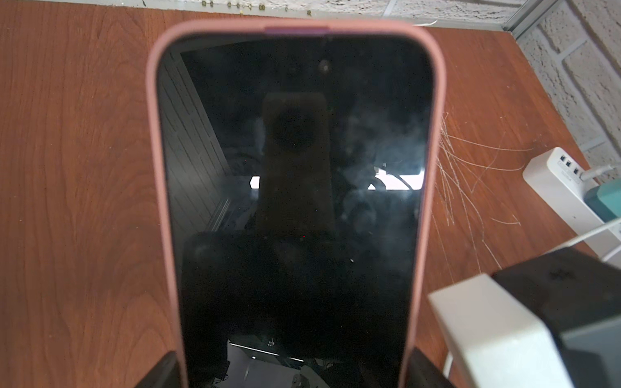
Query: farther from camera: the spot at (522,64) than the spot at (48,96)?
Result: Yes.
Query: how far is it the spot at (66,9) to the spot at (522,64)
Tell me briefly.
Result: 642 millimetres or so.
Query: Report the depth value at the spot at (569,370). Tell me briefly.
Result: The spot at (569,370) sits about 70 millimetres away.
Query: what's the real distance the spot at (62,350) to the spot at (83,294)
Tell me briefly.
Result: I'd say 36 millimetres.
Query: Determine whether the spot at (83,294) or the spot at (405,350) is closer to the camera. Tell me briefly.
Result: Pretty sure it's the spot at (405,350).
